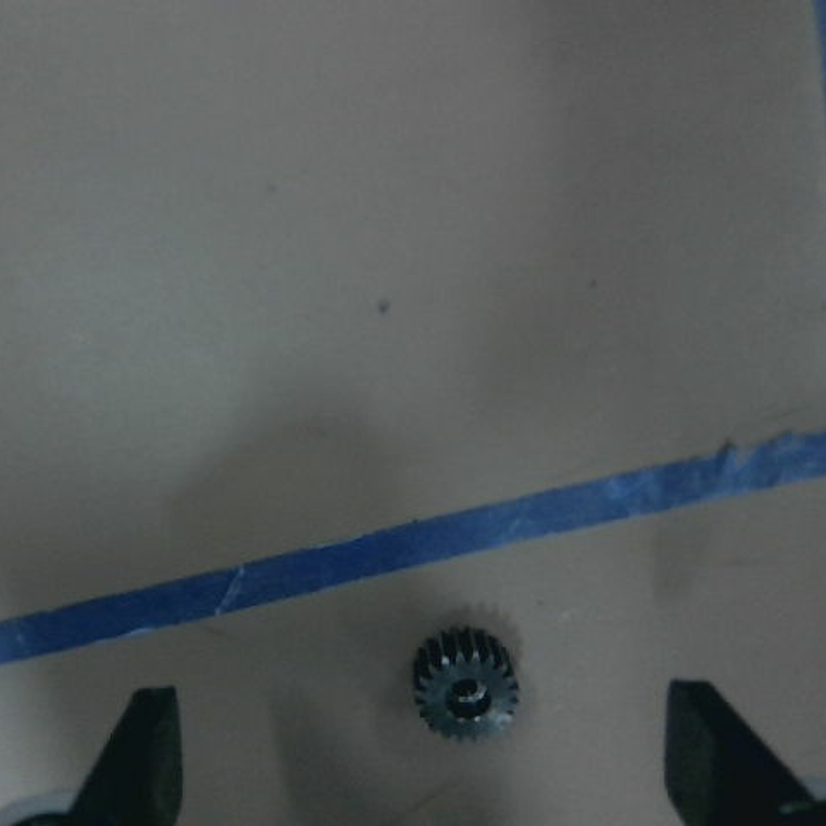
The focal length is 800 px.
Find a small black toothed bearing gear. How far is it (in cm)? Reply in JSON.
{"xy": [463, 678], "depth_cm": 17.0}
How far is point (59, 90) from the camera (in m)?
0.15
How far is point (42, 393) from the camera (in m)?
0.16
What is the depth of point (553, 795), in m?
0.18
